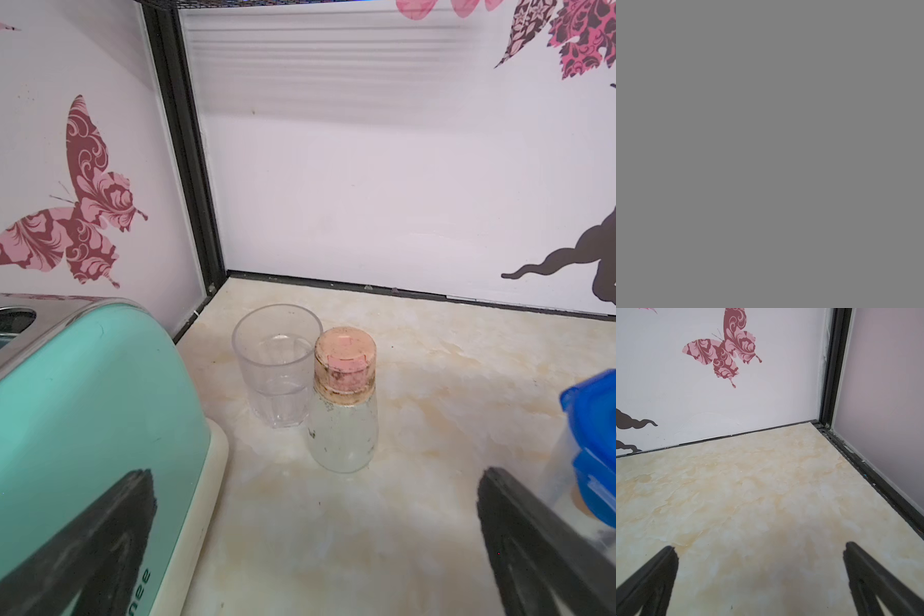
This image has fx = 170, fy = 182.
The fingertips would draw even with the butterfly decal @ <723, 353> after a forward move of forty-two centimetres.
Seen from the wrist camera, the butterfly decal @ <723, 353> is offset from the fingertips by nine centimetres to the left.
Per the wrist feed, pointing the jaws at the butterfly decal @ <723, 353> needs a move up.
